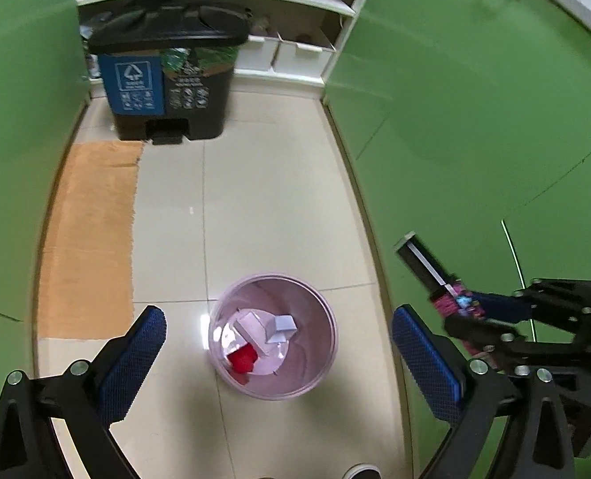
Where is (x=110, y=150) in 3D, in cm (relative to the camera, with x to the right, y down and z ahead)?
(-57.0, -27.5, 66.9)

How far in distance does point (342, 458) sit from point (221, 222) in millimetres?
690

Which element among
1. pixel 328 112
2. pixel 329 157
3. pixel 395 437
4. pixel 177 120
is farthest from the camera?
pixel 328 112

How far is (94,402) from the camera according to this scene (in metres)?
0.051

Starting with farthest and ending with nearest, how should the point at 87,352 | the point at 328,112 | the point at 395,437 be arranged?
the point at 328,112 > the point at 395,437 > the point at 87,352

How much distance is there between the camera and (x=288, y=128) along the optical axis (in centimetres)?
90.1

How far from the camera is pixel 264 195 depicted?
75.7 centimetres

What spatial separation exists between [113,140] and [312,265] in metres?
0.731

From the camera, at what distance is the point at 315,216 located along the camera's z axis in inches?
30.49

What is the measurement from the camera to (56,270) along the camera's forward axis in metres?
0.492

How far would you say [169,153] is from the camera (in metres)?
0.727

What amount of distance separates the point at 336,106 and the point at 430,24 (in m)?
0.511

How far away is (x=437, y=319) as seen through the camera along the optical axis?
523 millimetres

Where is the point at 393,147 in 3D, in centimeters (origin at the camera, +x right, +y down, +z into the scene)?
(25.4, -23.2, 63.8)

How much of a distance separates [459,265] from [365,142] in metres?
0.463

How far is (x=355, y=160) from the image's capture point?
828 millimetres

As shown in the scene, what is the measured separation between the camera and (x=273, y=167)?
31.80 inches

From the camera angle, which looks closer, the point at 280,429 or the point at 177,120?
the point at 280,429

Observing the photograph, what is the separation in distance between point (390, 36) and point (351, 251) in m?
0.627

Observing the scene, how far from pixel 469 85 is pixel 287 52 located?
2.215ft

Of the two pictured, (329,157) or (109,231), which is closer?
(109,231)

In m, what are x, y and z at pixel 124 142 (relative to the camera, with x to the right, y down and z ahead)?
(-0.534, -0.306, 0.695)

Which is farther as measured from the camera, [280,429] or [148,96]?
[148,96]
